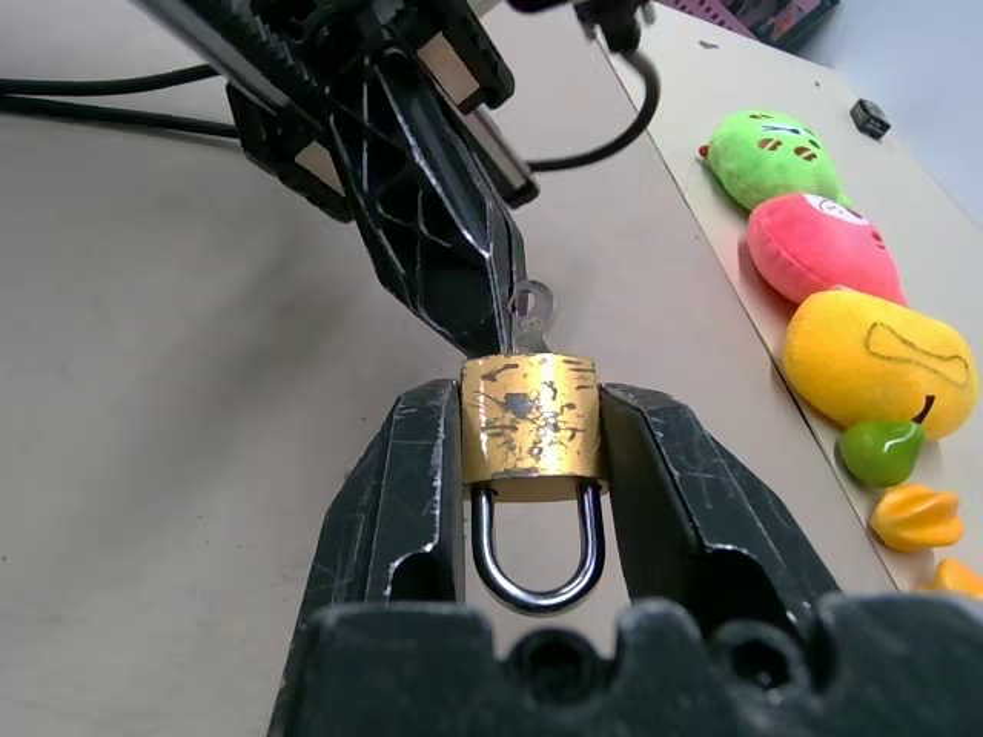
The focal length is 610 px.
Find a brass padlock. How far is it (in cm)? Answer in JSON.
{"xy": [530, 407], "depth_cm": 9.6}
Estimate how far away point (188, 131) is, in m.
0.25
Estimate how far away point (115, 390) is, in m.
0.18
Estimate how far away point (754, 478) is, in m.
0.07
